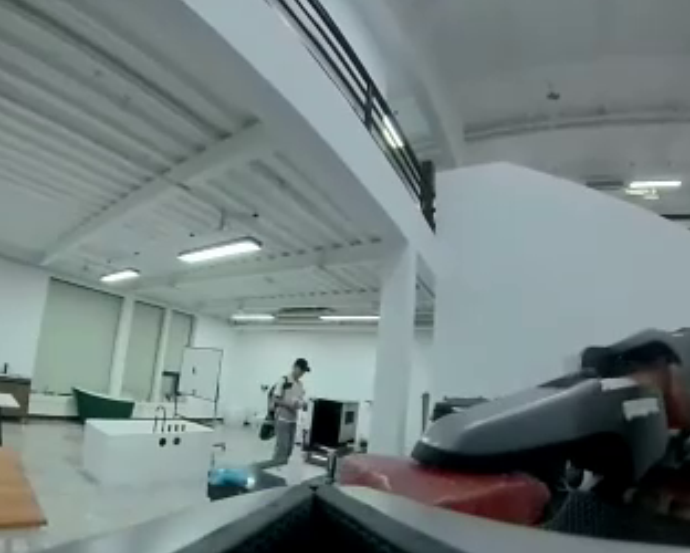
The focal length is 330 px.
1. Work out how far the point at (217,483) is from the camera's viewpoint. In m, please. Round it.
That's 1.4 m.
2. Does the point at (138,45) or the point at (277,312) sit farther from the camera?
The point at (277,312).
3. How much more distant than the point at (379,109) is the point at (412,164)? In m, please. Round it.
Roughly 0.8 m.
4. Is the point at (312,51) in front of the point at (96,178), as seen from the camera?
Yep.
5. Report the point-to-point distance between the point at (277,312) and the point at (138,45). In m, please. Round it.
Roughly 4.7 m.
